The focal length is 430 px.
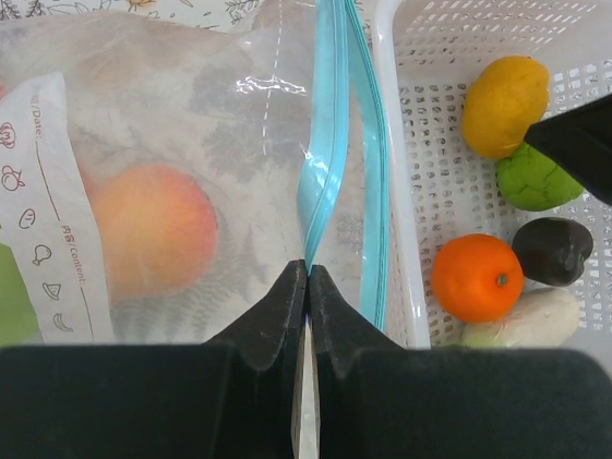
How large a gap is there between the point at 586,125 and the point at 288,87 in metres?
0.195

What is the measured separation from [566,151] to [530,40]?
15.8 centimetres

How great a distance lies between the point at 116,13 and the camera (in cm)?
28.9

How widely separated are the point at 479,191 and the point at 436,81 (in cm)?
10.9

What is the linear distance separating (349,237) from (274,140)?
0.101 m

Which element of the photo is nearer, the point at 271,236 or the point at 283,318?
the point at 283,318

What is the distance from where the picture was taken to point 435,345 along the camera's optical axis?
38.0 centimetres

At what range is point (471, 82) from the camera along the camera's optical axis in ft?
1.286

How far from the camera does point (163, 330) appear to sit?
1.014ft

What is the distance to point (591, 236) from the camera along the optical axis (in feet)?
1.309

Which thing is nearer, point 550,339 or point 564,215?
point 550,339

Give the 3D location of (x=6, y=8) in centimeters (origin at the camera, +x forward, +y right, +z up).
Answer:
(26.7, -19.0, 14.0)

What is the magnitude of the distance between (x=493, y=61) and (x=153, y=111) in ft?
0.979

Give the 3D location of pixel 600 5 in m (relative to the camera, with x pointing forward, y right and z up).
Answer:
(0.322, 0.228, 0.173)

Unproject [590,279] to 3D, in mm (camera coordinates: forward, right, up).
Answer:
(407, 275, -49)

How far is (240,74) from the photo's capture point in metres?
0.314

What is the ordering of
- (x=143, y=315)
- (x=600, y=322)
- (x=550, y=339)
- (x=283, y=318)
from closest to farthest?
1. (x=283, y=318)
2. (x=143, y=315)
3. (x=550, y=339)
4. (x=600, y=322)

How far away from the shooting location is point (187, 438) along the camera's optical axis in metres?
0.030

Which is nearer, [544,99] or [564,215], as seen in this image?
[544,99]

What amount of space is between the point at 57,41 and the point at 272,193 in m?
0.175

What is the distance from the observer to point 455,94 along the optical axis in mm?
385

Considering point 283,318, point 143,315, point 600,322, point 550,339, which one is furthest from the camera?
point 600,322

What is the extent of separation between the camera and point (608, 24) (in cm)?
33.8
